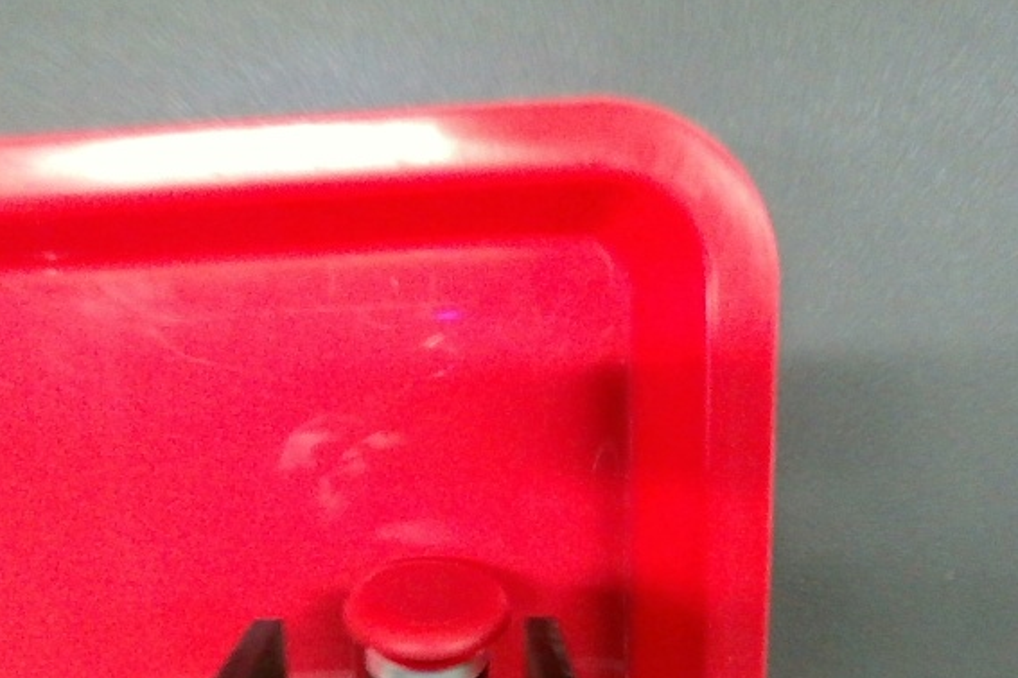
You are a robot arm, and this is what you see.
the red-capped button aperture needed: 3.8 cm
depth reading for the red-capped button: 15.6 cm
